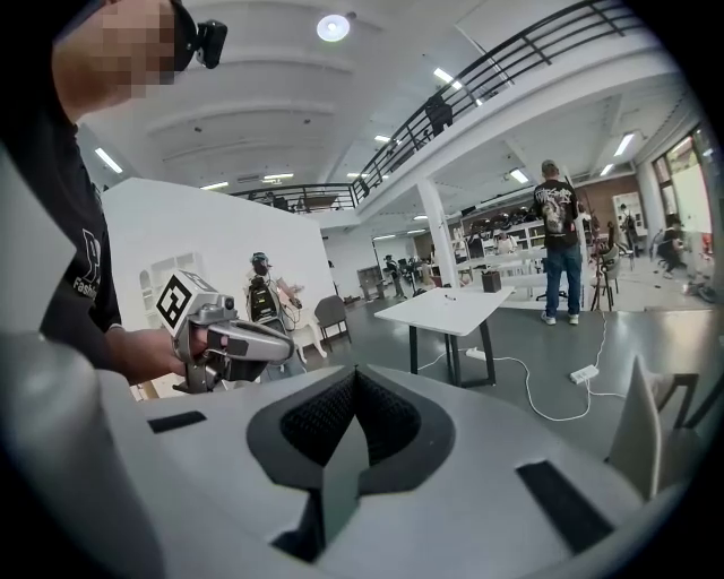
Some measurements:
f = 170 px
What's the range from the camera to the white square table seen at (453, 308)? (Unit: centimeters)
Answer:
~89.7 centimeters
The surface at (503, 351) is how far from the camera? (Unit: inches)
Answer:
~52.8 inches
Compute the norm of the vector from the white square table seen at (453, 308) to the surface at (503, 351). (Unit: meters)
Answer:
~1.142 meters
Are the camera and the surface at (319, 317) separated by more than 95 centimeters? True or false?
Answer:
true
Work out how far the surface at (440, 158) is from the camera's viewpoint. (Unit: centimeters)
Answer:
~221.7 centimeters
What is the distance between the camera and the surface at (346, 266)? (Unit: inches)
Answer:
~208.7 inches
